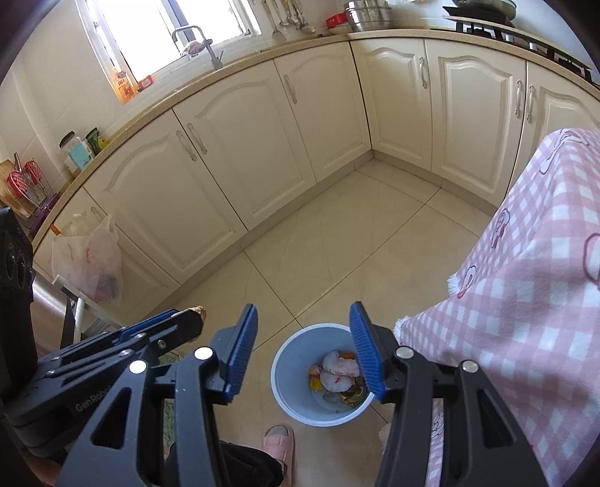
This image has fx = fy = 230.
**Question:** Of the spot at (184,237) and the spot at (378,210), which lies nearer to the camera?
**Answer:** the spot at (184,237)

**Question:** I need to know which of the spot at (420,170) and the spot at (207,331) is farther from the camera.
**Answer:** the spot at (420,170)

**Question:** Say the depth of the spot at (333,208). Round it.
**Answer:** 44 inches

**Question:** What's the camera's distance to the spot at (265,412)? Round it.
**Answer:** 25 inches

